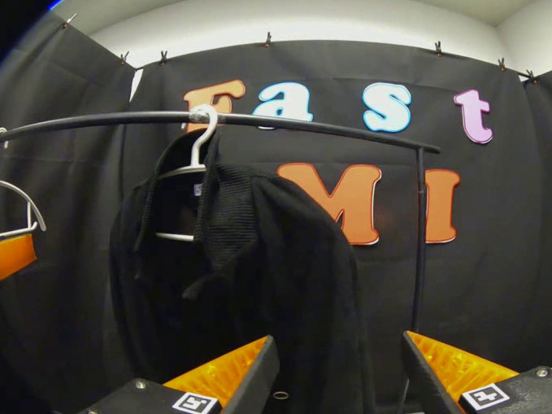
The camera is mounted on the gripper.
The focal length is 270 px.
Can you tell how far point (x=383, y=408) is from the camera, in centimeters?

83.9 centimeters

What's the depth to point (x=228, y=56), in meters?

1.072 meters

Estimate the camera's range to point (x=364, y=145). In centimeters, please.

88.7 centimeters

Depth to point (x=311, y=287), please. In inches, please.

10.7 inches

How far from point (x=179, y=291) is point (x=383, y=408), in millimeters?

1262 millimeters

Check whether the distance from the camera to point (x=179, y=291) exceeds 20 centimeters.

yes

